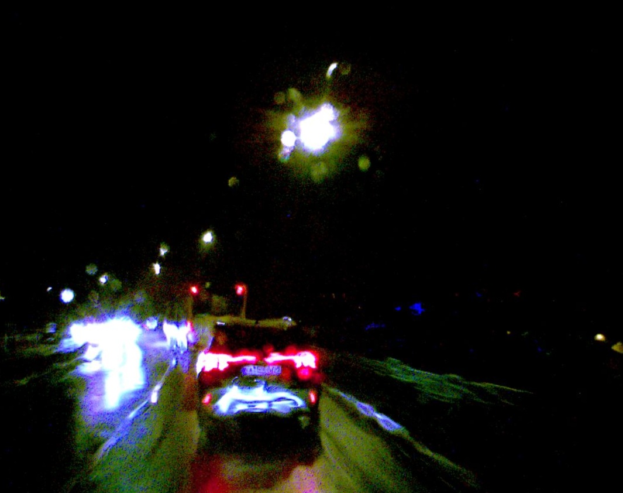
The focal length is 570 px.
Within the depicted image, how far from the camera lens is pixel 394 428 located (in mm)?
7578

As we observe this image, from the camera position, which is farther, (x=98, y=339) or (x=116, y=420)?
(x=98, y=339)

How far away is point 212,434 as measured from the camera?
667 centimetres

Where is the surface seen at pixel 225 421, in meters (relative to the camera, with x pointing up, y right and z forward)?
(-2.12, -1.06, 6.75)

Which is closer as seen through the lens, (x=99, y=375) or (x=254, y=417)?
(x=254, y=417)

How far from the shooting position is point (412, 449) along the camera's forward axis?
21.6 feet

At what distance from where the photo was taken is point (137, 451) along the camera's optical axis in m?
6.25

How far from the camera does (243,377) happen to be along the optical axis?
6910 millimetres

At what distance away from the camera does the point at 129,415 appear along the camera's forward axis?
28.1 feet

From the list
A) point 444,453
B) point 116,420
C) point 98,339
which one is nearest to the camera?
point 444,453

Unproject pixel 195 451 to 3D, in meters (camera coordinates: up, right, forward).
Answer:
(-2.51, -1.44, 6.73)

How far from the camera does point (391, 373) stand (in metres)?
9.83

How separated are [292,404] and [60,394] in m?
6.63

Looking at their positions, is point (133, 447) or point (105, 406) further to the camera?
point (105, 406)

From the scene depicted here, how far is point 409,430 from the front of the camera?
23.7 ft

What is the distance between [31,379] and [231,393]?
9.86 meters

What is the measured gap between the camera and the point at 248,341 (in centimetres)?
708

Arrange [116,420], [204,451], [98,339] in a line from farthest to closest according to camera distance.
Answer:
[98,339] > [116,420] > [204,451]

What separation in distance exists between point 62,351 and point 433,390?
19.3 m

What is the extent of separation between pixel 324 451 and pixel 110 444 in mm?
2655

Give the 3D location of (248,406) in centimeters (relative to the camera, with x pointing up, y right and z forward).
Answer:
(-194, -78, 682)

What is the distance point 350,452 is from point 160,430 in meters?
2.85

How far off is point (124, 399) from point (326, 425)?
17.1 feet
